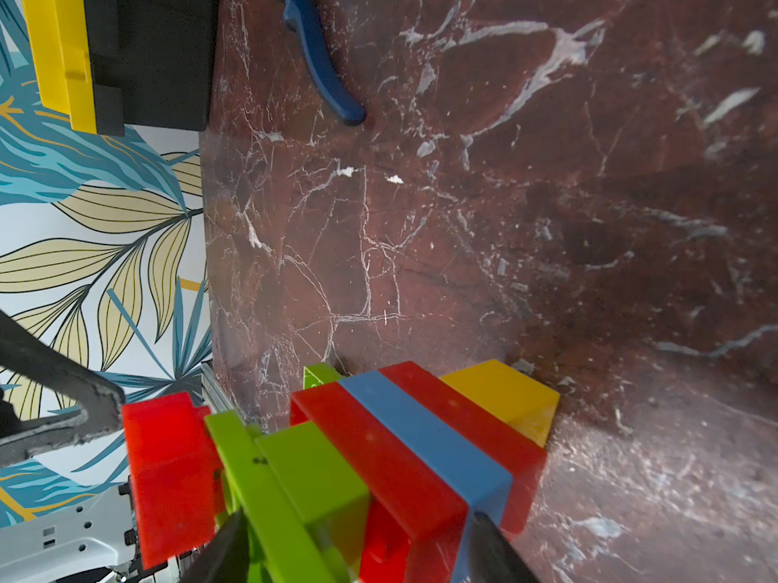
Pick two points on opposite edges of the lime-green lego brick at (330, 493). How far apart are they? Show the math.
Actual size ≈ 1.8 cm
Edges: (298, 513), (359, 477)
Size in pixels = sqrt((359 - 298)^2 + (513 - 477)^2) = 71 px
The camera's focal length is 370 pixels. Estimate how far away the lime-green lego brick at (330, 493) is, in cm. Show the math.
Distance = focal length * actual size / size in pixels = 370 * 1.8 / 71 = 9.4 cm
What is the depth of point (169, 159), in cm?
61.5
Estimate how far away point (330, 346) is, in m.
0.308
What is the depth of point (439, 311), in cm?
20.3
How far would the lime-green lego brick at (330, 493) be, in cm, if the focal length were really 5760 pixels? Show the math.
Distance = focal length * actual size / size in pixels = 5760 * 1.8 / 71 = 146.0 cm
